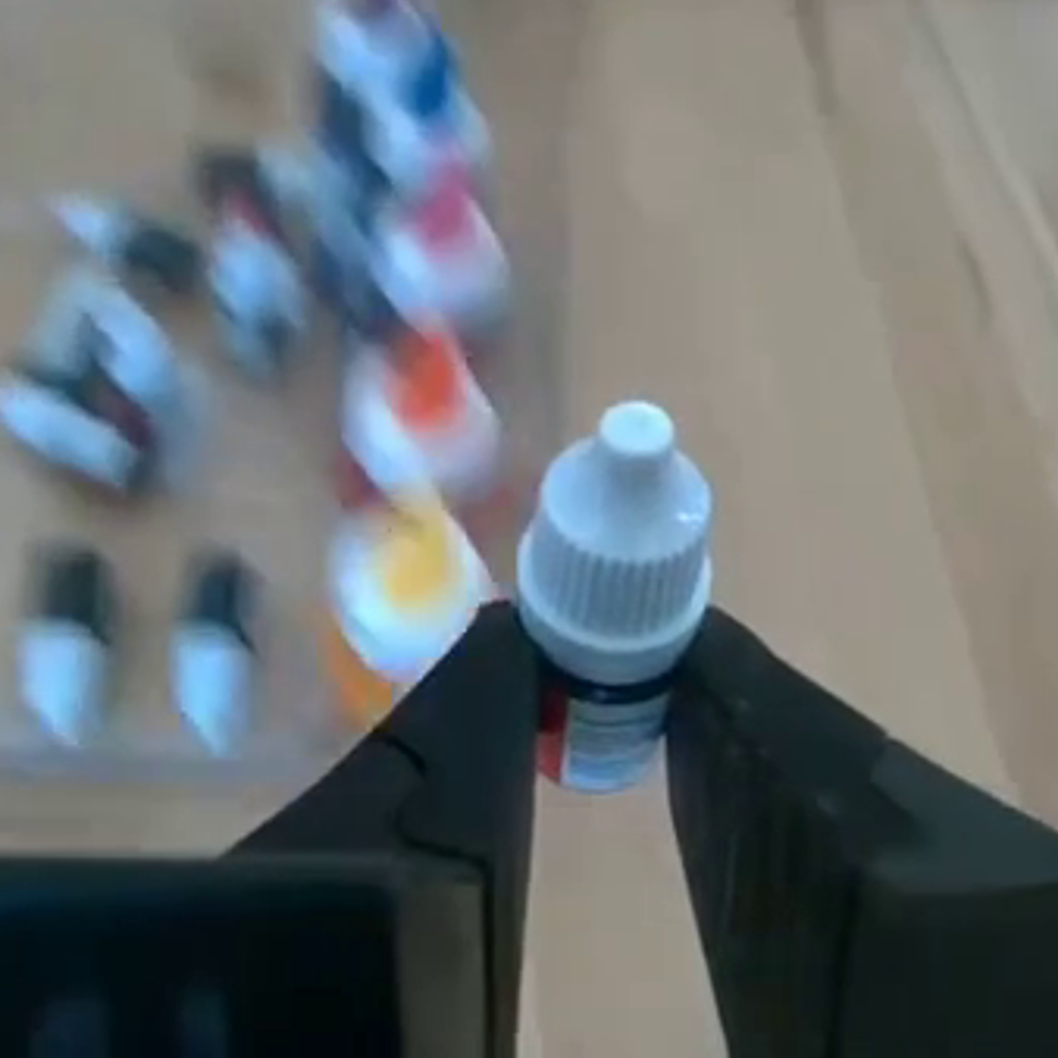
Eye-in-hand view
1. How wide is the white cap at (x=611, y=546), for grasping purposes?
0.6 inches
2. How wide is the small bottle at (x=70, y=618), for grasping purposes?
0.9 inches
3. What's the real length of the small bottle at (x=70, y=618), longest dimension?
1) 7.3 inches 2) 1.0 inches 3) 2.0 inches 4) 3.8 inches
3
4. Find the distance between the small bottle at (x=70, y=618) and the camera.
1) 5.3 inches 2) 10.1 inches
2
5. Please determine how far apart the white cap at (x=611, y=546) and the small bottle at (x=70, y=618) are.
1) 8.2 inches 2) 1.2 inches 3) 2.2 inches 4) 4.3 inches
1
